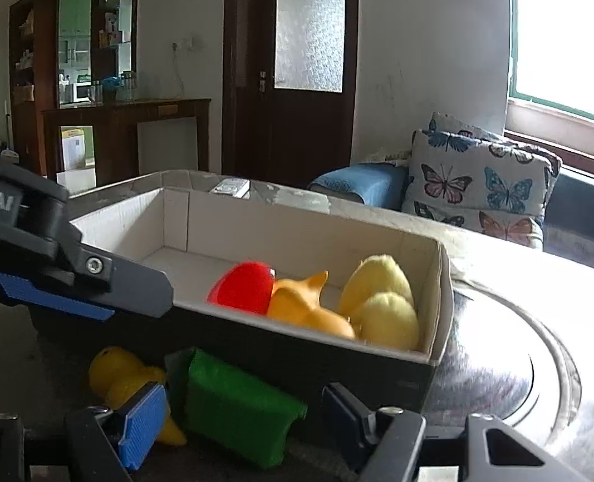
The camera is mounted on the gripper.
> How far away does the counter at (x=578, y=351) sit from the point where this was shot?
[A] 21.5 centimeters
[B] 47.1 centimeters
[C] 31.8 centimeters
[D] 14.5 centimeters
C
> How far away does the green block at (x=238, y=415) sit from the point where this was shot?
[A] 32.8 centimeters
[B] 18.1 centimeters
B
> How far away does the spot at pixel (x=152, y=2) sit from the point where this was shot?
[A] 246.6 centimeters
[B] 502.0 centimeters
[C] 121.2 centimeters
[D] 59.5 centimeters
A
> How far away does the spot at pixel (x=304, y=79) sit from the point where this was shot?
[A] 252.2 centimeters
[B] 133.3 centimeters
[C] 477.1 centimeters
A
